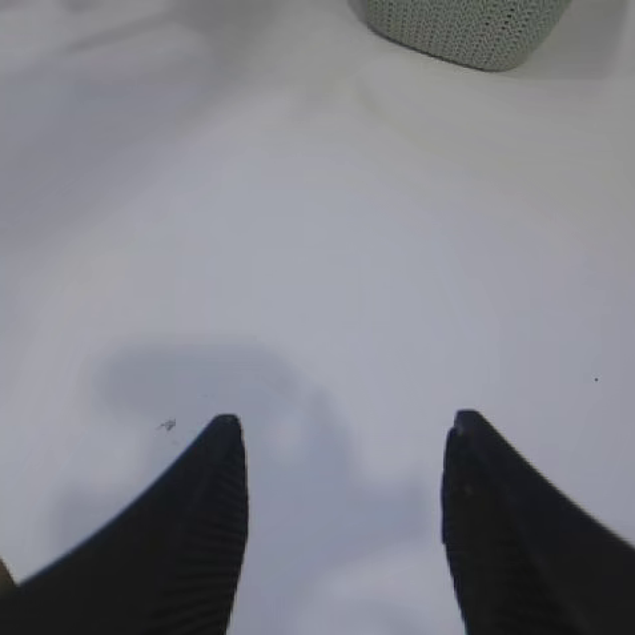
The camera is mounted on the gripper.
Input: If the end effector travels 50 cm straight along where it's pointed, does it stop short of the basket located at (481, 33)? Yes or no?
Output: No
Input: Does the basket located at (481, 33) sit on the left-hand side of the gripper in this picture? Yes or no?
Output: No
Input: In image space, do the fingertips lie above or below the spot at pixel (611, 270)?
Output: Below
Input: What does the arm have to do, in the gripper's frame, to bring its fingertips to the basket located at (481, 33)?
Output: Right: 9.5 cm, up: 5.1 cm and forward: 34.8 cm
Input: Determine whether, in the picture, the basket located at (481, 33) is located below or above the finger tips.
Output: Above
